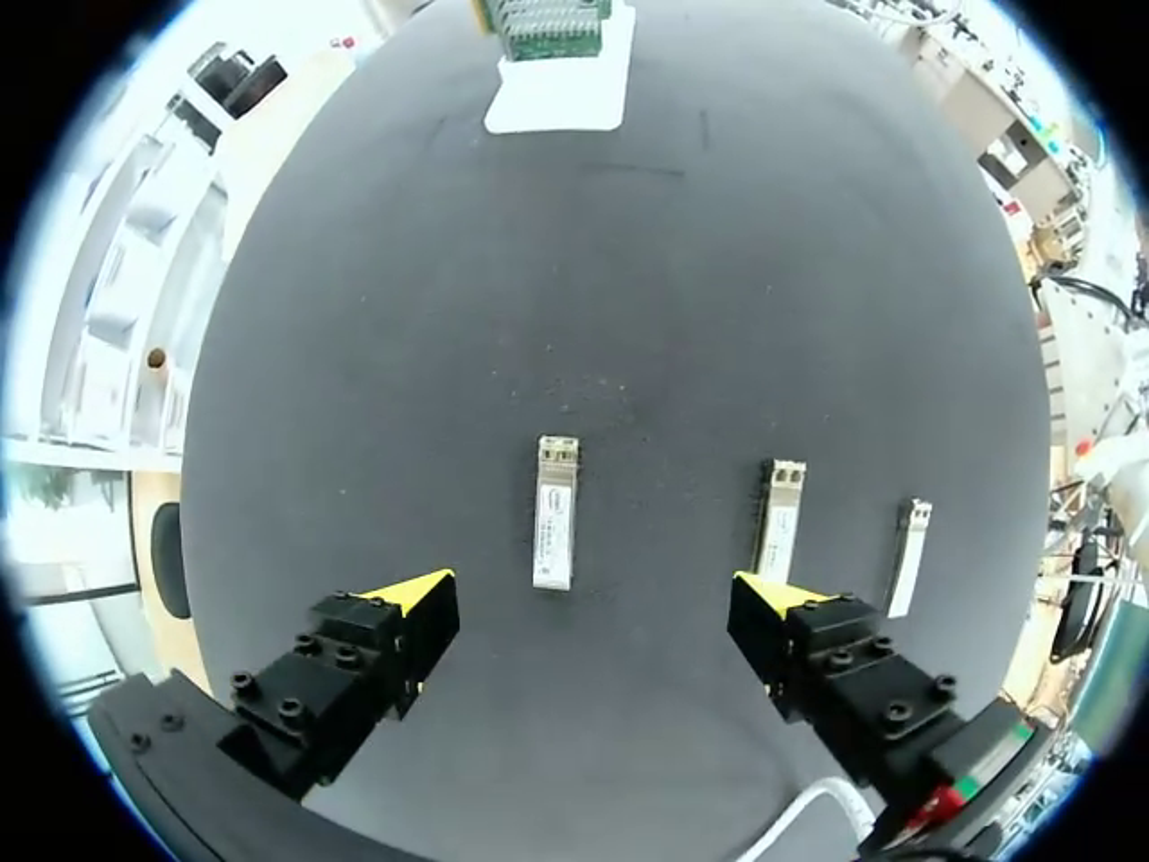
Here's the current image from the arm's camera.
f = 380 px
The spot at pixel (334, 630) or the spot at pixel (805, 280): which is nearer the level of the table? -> The spot at pixel (805, 280) is lower.
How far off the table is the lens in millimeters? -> It's 141 millimeters up.
